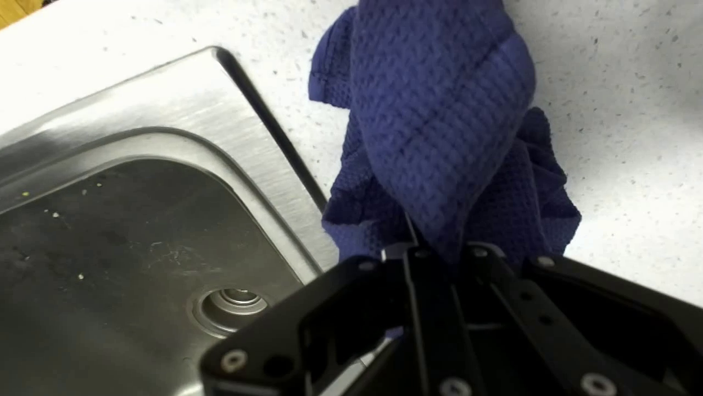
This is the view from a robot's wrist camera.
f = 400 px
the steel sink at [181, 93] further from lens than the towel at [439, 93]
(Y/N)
Y
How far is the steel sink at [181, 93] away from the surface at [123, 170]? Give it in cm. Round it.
About 8 centimeters apart.
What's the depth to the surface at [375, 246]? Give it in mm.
Its depth is about 147 millimeters.
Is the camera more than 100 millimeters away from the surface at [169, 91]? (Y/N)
Y
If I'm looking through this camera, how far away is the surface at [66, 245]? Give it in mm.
The surface at [66, 245] sits about 413 millimeters away.
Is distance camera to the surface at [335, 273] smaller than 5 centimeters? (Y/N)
N
